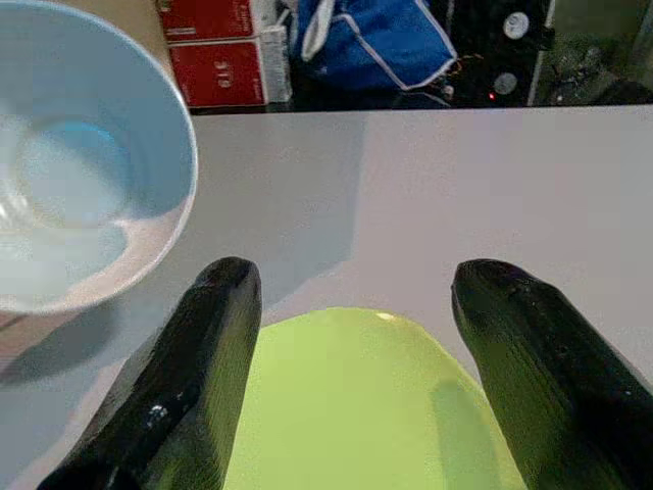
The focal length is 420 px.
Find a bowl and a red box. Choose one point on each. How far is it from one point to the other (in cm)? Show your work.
Bowl: pixel (98, 148), depth ≈ 25.2 cm
Red box: pixel (187, 19), depth ≈ 63.5 cm
Offset across the image ≈ 29.2 cm
Depth offset = 63.5 − 25.2 = 38.3 cm
Straight-line distance = √(offset across the image² + depth offset²) = √(29.2² + 38.3²) = 48.2 cm
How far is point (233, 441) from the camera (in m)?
0.080
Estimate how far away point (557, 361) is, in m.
0.063
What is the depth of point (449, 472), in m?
0.179
